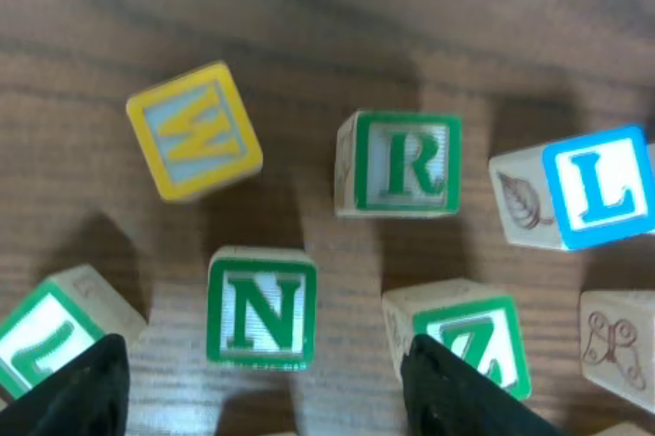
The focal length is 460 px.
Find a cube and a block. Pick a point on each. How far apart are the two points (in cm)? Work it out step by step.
Cube: pixel (397, 169), depth ≈ 12.7 cm
Block: pixel (189, 117), depth ≈ 12.5 cm
Offset in the image plane ≈ 5.9 cm
Depth offset = 12.7 − 12.5 = 0.2 cm
Total distance = √(offset in the image plane² + depth offset²) = √(5.9² + 0.2²) = 5.9 cm
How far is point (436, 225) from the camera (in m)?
0.157
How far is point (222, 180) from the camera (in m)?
0.128
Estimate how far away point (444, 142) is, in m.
0.127
